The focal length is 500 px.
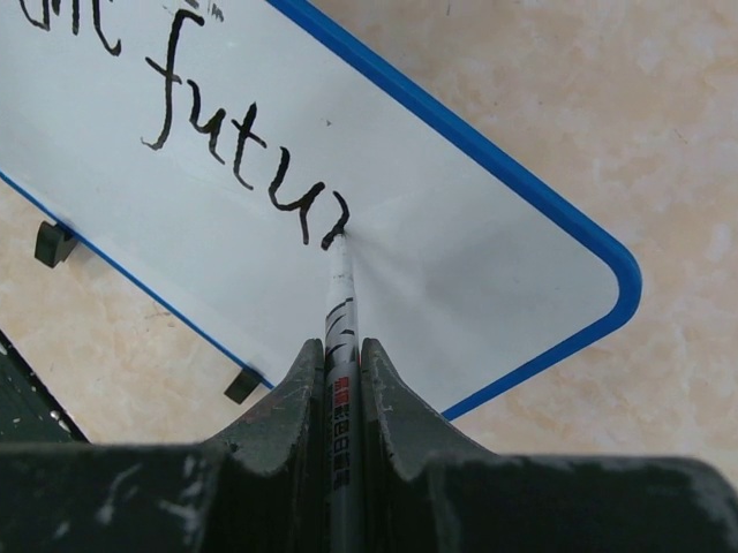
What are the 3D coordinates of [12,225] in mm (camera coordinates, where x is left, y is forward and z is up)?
(235, 321, 34)

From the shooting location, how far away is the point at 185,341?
32.5cm

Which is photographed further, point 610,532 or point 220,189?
point 220,189

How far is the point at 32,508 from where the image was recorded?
0.031 m

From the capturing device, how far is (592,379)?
330mm

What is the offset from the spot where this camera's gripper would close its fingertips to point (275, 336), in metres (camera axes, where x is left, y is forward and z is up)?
(0.043, 0.111, -0.010)

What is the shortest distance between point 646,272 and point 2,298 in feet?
1.393

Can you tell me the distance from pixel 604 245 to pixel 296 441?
0.108m

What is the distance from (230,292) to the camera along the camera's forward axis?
0.253m

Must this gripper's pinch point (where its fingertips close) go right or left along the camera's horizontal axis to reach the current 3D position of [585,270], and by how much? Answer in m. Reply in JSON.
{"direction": "right", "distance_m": 0.070}

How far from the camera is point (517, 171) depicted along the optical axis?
0.461 ft

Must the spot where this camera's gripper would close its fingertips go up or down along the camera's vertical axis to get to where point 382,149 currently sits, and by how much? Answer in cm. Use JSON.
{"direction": "up", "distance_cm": 6.1}

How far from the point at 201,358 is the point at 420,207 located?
0.724 feet

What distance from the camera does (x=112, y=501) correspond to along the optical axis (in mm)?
32

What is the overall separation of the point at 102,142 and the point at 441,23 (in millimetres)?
218

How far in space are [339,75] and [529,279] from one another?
0.281 ft

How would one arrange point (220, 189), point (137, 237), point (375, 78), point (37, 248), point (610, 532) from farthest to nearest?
point (37, 248) > point (137, 237) > point (220, 189) > point (375, 78) > point (610, 532)

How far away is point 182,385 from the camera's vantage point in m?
0.326

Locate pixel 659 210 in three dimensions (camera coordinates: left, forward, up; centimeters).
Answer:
(-18.9, 32.6, 4.3)

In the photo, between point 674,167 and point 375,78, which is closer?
point 375,78

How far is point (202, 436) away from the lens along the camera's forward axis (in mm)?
328

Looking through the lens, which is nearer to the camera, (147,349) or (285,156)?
(285,156)

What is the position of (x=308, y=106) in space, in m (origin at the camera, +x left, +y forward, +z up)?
(0.019, 0.158, 0.054)

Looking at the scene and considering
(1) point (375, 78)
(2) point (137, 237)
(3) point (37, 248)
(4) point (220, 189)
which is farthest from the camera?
(3) point (37, 248)

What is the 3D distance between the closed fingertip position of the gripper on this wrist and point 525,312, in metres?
0.063

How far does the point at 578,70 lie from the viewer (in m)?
0.322

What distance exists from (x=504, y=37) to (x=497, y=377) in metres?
0.232
